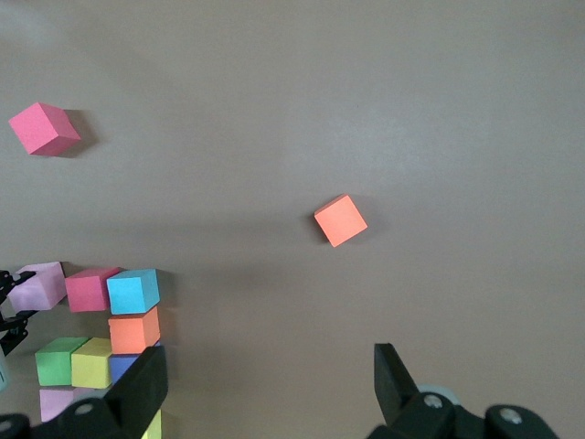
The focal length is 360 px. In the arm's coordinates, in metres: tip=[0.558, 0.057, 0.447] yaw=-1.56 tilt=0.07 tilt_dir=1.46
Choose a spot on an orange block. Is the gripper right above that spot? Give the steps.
Orange block: pixel (340, 219)
Where the gripper would land: (305, 227)
Offset right in the image ≈ 0.057 m
Offset up in the image ≈ 0.019 m
Image right, in the arm's axes = (cos(yaw), sin(yaw)) = (cos(-1.56), sin(-1.56)) = (0.011, -1.000)
Image up, in the arm's axes = (-sin(yaw), cos(yaw)) = (1.000, 0.011)
Move = offset right × image right + offset up × image up = 0.057 × (0.011, -1.000) + 0.019 × (1.000, 0.011) = (0.020, -0.057) m
Goal = tip + move = (0.558, 0.057) + (0.020, -0.057) = (0.578, 0.000) m
Distance to move = √(0.020² + (-0.057)²) = 0.060 m
Lined up (within 0.02 m)? 0.060 ≥ 0.02, so no
